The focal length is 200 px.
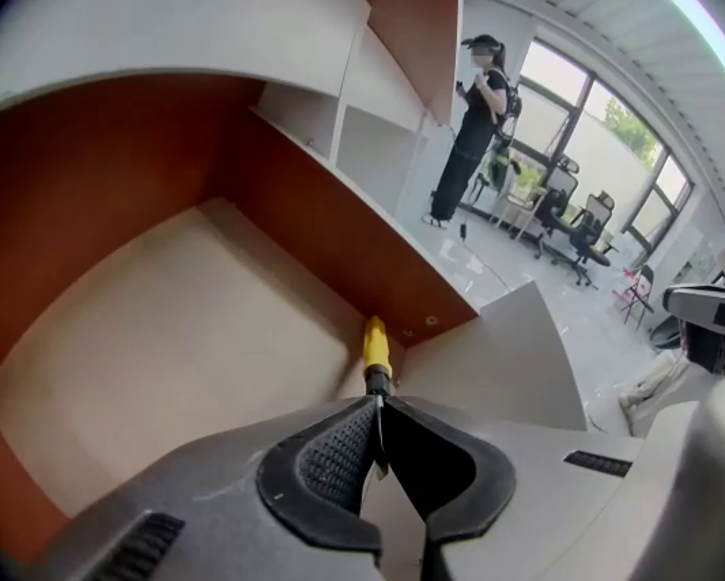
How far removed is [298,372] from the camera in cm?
15.4

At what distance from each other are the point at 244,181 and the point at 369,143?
53.4 cm

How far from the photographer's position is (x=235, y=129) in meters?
0.14

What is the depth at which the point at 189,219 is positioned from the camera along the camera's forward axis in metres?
0.16

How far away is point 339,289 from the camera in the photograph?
21.0cm

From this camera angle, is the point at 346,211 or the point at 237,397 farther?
the point at 346,211

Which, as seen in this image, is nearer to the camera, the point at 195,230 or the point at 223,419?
the point at 223,419

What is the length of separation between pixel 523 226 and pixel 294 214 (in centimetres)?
278.2

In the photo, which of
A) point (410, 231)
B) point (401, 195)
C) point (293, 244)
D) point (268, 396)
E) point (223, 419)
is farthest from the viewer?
point (410, 231)

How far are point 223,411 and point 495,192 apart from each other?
2.98m

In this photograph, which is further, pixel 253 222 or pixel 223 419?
pixel 253 222

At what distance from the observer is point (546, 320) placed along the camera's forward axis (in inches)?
4.59

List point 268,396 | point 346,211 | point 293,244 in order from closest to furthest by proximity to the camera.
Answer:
point 268,396, point 346,211, point 293,244

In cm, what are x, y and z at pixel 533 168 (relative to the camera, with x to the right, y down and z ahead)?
(224.0, -165.8, 199.3)

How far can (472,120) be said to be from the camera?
44.68 inches

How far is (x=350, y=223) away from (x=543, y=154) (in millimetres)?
3353

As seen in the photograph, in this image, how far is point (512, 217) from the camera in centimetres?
215.6

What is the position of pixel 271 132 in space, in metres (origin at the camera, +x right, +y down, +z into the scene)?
(-0.074, -0.127, 0.137)

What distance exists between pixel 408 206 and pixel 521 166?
209.7cm

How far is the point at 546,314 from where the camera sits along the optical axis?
11.9cm

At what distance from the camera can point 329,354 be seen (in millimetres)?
176

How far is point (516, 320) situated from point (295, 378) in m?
0.18

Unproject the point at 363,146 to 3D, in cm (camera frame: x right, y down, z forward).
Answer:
(0.0, -44.7, 56.6)
